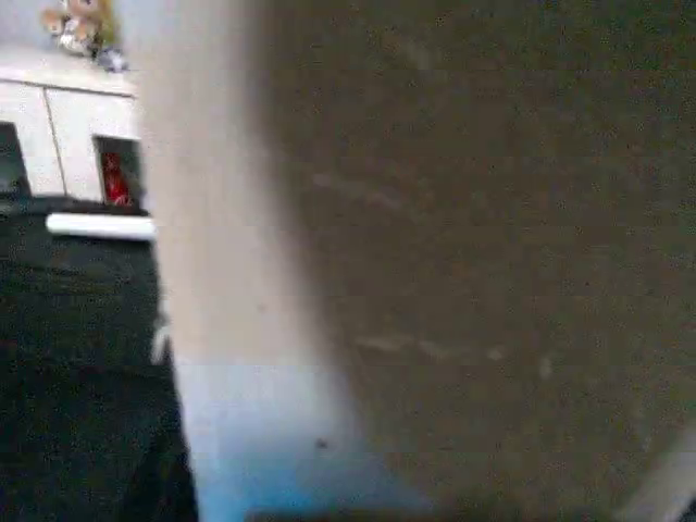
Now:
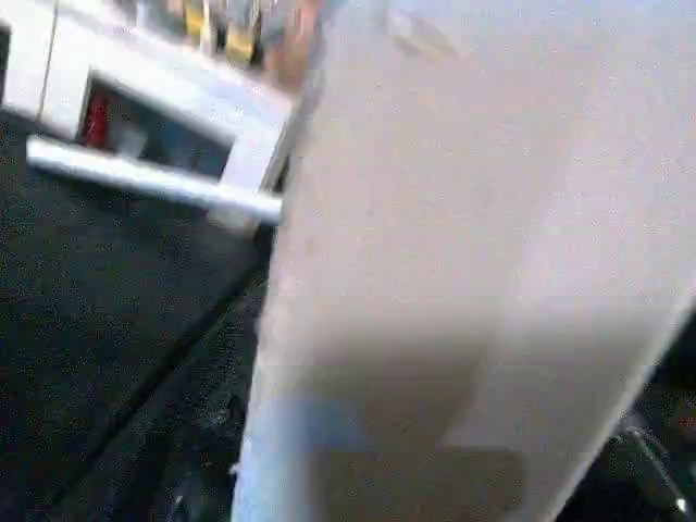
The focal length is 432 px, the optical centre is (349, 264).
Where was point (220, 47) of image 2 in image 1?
hidden
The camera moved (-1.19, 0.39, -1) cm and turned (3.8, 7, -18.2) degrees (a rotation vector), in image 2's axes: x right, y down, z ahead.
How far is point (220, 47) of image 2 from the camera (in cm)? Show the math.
Same point in image 1: hidden, so can't triangulate
Estimated depth ≈ 79.5 cm
